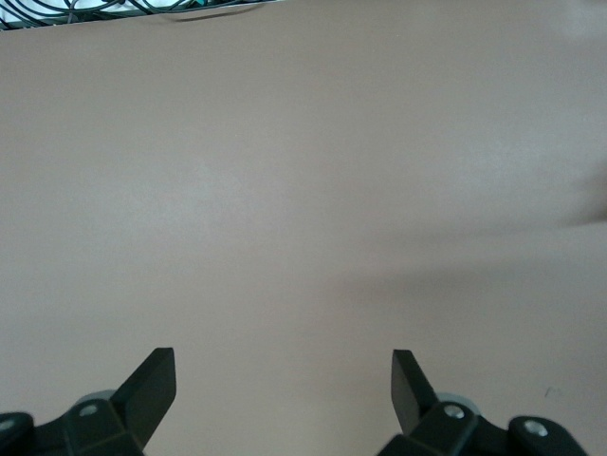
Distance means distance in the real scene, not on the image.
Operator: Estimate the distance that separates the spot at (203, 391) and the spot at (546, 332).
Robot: About 58.3 centimetres.
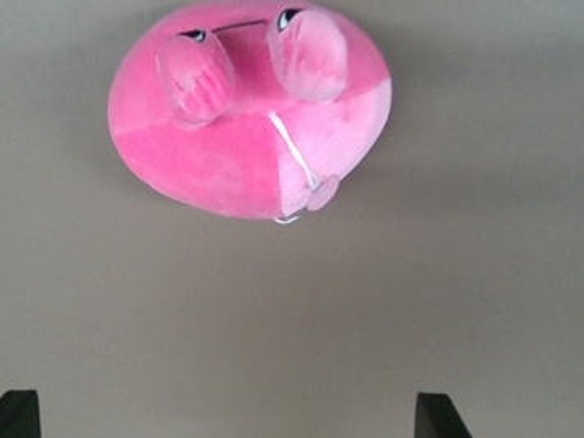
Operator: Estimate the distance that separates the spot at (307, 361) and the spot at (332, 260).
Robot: About 9.8 centimetres.
